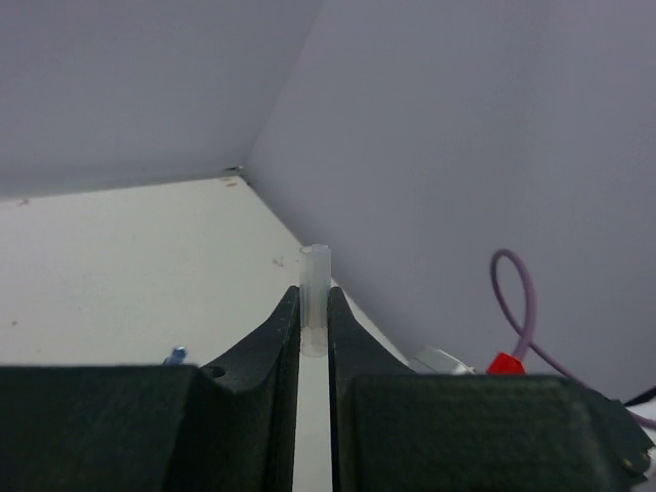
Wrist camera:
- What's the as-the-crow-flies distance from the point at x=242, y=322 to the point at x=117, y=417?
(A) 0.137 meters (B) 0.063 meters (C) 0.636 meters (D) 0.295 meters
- C
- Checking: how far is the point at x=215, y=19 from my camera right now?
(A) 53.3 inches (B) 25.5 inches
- B
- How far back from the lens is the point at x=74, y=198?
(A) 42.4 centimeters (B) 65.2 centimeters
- B
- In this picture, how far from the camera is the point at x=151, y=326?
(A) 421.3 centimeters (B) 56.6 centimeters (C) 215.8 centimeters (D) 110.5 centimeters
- B
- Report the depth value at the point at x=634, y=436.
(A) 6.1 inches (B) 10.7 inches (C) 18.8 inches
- B
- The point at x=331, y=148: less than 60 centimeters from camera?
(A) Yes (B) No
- B
